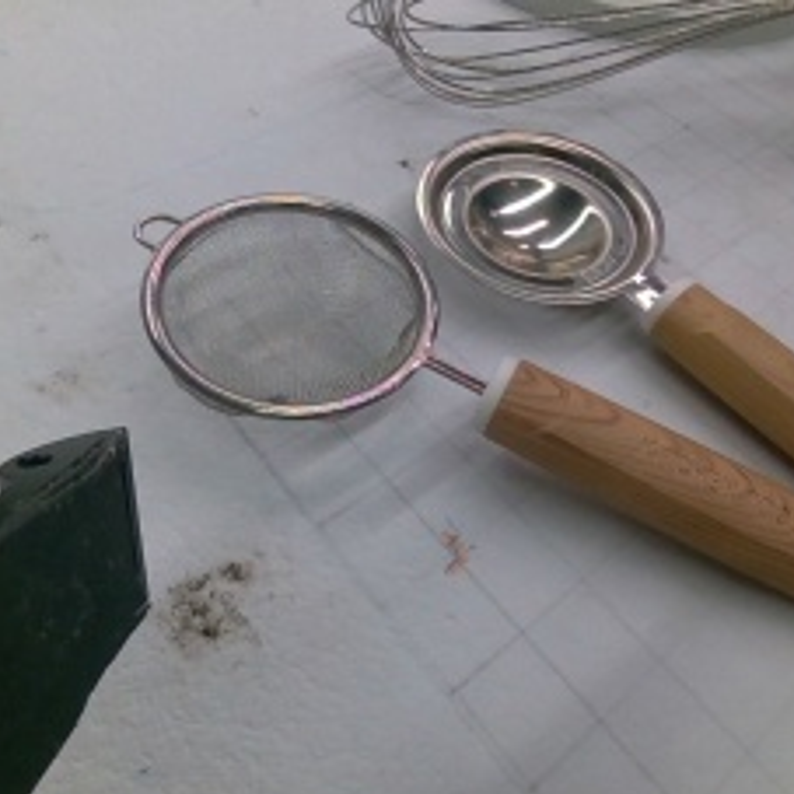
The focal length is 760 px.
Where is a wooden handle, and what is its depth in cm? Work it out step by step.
Pixel: (676, 484)
Endpoints: (672, 538), (714, 453)
Span in the image = √((714 − 672)² + (538 − 453)²) = 95 px
Actual span ≈ 2.1 cm
Depth = focal length × actual span / span in the image = 760 × 2.1 / 95 = 16.8 cm
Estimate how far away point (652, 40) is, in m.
0.302
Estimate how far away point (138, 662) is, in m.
0.156
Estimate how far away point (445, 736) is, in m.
0.153
